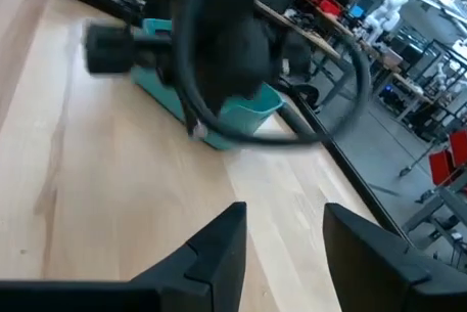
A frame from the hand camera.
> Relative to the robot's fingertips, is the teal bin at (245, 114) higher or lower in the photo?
higher
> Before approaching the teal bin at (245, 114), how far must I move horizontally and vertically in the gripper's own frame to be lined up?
0.9 inches to the left and 1.6 inches down
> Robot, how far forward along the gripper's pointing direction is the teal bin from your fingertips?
about 12.1 inches
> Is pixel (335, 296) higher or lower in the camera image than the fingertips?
lower
